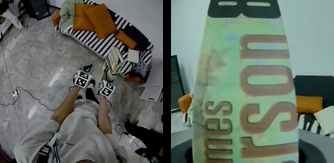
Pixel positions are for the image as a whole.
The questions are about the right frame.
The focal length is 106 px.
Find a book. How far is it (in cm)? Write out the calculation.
Pixel: (248, 72)
Edges: (196, 75), (291, 70)
Apparent size = sqrt((291 - 196)^2 + (75 - 70)^2) = 95 px
True size: about 6.0 cm
Depth = focal length * true size / apparent size = 106 * 6.0 / 95 = 6.7 cm
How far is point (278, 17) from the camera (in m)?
0.079
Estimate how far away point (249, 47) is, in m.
0.070
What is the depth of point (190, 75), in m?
2.079
